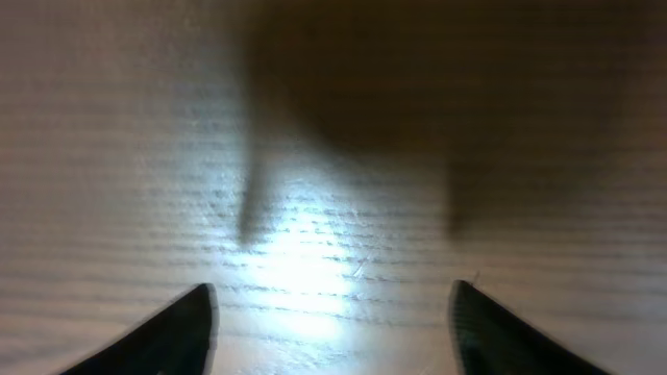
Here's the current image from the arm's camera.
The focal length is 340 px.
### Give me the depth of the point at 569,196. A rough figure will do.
The camera is 0.10 metres from the point at 569,196.

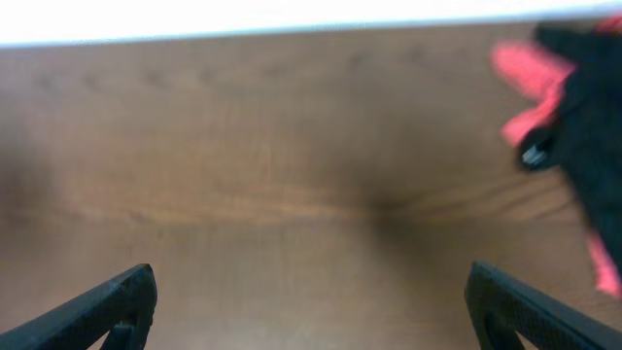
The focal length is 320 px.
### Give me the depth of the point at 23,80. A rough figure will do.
The camera is 0.53 metres from the point at 23,80.

